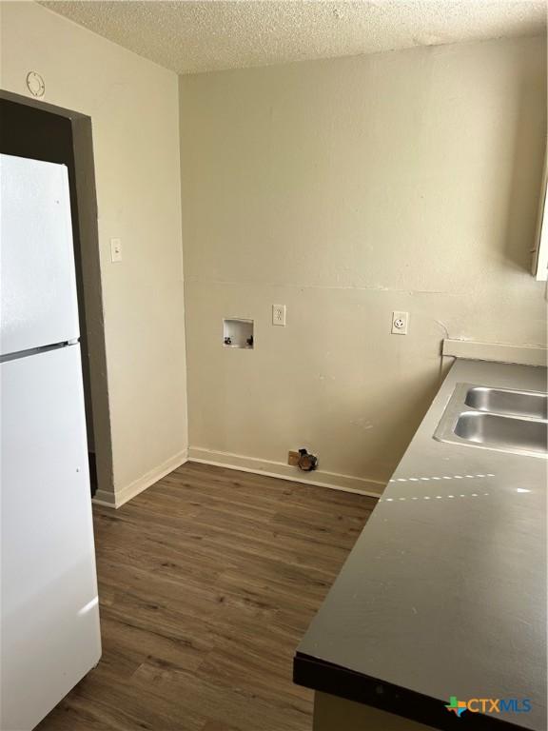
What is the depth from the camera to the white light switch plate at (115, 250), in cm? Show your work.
Edge pixels: (115, 238), (116, 262)
Actual span across the line of sight ≈ 12.2 cm
Span in the image = √((116 − 115)² + (262 − 238)²) = 24 px
Focal length ≈ 520 px
Distance from the camera = focal length × actual span / span in the image = 520 × 12.2 / 24 = 264.3 cm
